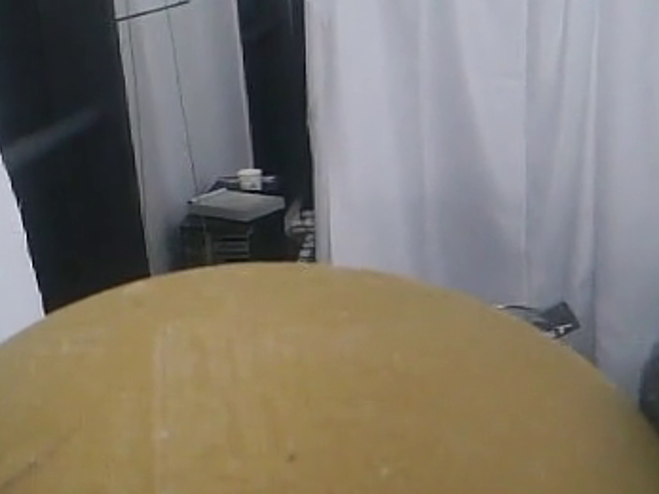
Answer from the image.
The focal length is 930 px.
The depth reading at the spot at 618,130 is 1.94 m.
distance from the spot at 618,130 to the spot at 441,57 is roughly 0.39 m
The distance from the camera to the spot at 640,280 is 2.00 m.
